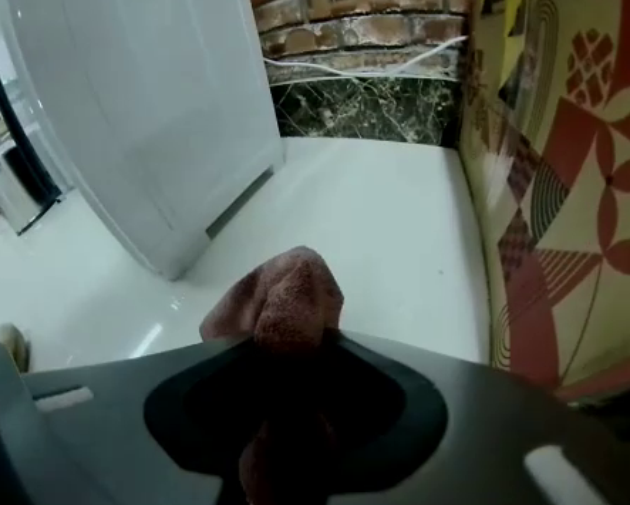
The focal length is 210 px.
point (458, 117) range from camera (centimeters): 29.5
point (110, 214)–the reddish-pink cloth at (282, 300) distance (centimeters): 17.8
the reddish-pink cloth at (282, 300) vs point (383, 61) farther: point (383, 61)
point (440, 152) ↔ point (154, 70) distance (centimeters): 42.7
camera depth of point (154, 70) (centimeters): 12.2
